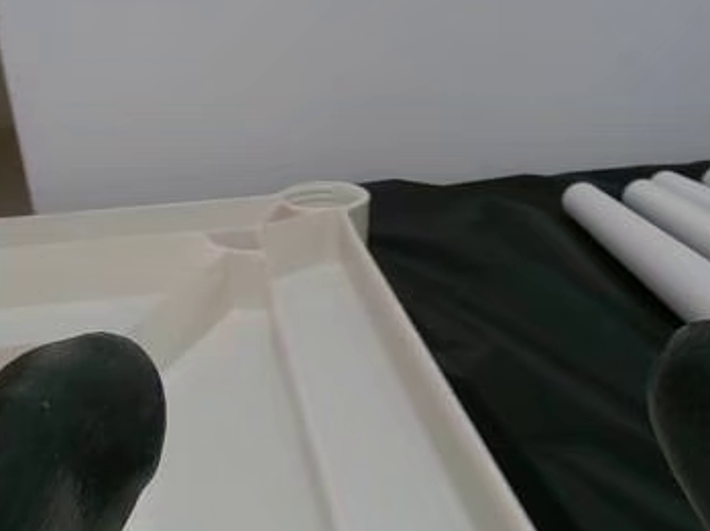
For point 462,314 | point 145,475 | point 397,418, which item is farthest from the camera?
point 462,314

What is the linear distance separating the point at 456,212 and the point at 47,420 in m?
0.52

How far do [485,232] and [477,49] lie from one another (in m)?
0.15

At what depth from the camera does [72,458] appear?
73mm

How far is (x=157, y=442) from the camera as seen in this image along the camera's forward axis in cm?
9.8

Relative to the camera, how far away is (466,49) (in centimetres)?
61.3

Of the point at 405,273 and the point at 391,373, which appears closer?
the point at 391,373

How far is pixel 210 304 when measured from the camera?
0.45m

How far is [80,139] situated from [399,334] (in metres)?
0.30

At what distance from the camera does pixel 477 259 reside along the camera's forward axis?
0.51m

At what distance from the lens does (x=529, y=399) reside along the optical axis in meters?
0.36

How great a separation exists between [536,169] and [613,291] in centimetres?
20.0

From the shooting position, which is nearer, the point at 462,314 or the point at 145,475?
the point at 145,475

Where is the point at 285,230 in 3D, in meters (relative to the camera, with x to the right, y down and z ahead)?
(-0.038, -0.019, 0.466)

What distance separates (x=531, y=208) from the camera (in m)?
0.59

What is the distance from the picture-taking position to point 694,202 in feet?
1.86

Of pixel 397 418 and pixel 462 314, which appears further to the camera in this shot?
pixel 462 314

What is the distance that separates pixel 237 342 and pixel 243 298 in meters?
0.04

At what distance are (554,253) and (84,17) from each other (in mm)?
334

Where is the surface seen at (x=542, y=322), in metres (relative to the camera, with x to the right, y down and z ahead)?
(0.099, 0.030, 0.439)

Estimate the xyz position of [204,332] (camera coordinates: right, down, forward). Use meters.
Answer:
(-0.079, 0.035, 0.433)

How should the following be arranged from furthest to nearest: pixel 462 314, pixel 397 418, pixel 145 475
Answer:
pixel 462 314
pixel 397 418
pixel 145 475

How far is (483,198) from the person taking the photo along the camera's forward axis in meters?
0.60
